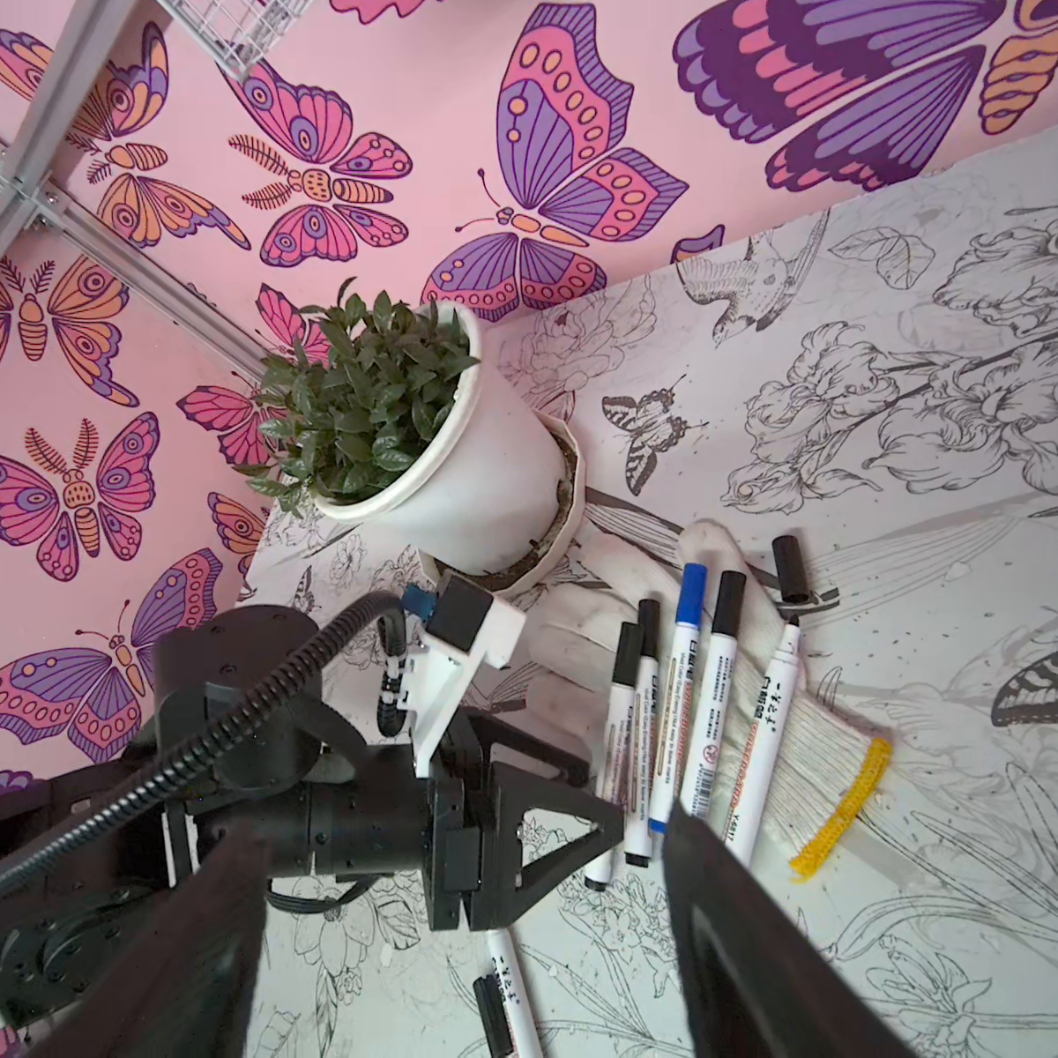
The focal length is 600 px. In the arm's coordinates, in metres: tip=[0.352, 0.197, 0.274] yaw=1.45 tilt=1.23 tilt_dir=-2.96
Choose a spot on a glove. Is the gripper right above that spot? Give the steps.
Glove: at (812, 741)
Where the gripper would land: (852, 957)
Error right in the picture ≈ 0.013 m (measured in the arm's xy plane; from this camera angle, the point appears left of the landing spot)
Error up in the picture ≈ 0.079 m
Picture right, in the arm's axes = (cos(yaw), sin(yaw)) = (cos(1.45), sin(1.45)) = (0.121, 0.993)
Picture up, in the arm's axes = (-sin(yaw), cos(yaw)) = (-0.993, 0.121)
Move = error right * picture right + error up * picture up = 0.013 * (0.121, 0.993) + 0.079 * (-0.993, 0.121) = (-0.077, 0.022) m
Target = tip + move = (0.352, 0.197) + (-0.077, 0.022) = (0.275, 0.219) m
Length of the move = sqrt((-0.077)^2 + 0.022^2) = 0.080 m
Lined up (within 0.02 m)? 0.080 >= 0.02, so no
